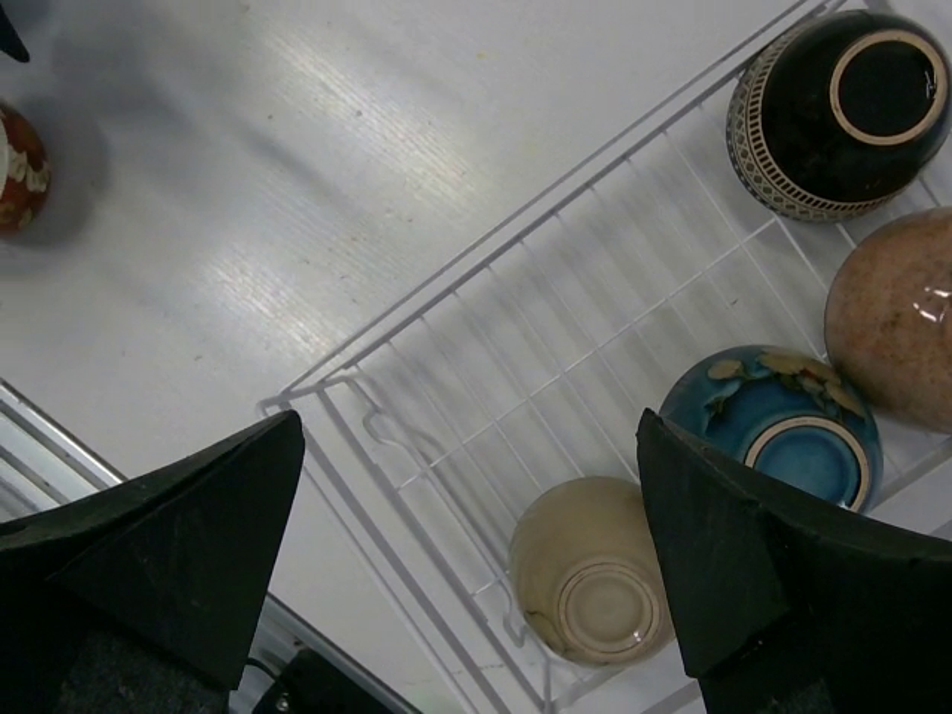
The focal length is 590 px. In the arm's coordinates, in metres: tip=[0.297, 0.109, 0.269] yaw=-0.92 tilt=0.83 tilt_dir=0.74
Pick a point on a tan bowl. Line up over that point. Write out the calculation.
Tan bowl: pixel (583, 561)
Spot straight below the gripper: (517, 361)
Offset right in the image ≈ 0.041 m
Offset up in the image ≈ -0.100 m
Image right, in the arm's axes = (cos(yaw), sin(yaw)) = (cos(-0.92), sin(-0.92)) = (0.606, -0.796)
Image up, in the arm's axes = (-sin(yaw), cos(yaw)) = (0.796, 0.606)
Move = offset right × image right + offset up × image up = 0.041 × (0.606, -0.796) + (-0.100) × (0.796, 0.606) = (-0.055, -0.093) m
Target = tip + move = (0.297, 0.109) + (-0.055, -0.093) = (0.242, 0.016) m
Distance to move = √((-0.055)² + (-0.093)²) = 0.108 m
Lined up before the move (within 0.02 m)? 0.108 ≥ 0.02, so no
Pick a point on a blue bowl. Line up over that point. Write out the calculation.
Blue bowl: pixel (775, 408)
Spot straight below the gripper: (517, 361)
Offset right in the image ≈ 0.135 m
Offset up in the image ≈ -0.016 m
Image right, in the arm's axes = (cos(yaw), sin(yaw)) = (cos(-0.92), sin(-0.92)) = (0.606, -0.796)
Image up, in the arm's axes = (-sin(yaw), cos(yaw)) = (0.796, 0.606)
Move = offset right × image right + offset up × image up = 0.135 × (0.606, -0.796) + (-0.016) × (0.796, 0.606) = (0.069, -0.117) m
Target = tip + move = (0.297, 0.109) + (0.069, -0.117) = (0.366, -0.008) m
Distance to move = √(0.069² + (-0.117)²) = 0.136 m
Lined up before the move (within 0.02 m)? 0.136 ≥ 0.02, so no
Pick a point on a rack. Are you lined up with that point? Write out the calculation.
Rack: pixel (503, 383)
Spot straight below the gripper: (517, 361)
Offset right in the image ≈ -0.009 m
Offset up in the image ≈ -0.016 m
Image right, in the arm's axes = (cos(yaw), sin(yaw)) = (cos(-0.92), sin(-0.92)) = (0.606, -0.796)
Image up, in the arm's axes = (-sin(yaw), cos(yaw)) = (0.796, 0.606)
Move = offset right × image right + offset up × image up = -0.009 × (0.606, -0.796) + (-0.016) × (0.796, 0.606) = (-0.018, -0.003) m
Target = tip + move = (0.297, 0.109) + (-0.018, -0.003) = (0.279, 0.106) m
Distance to move = √((-0.018)² + (-0.003)²) = 0.018 m
Lined up (within 0.02 m)? 0.018 < 0.02, so yes
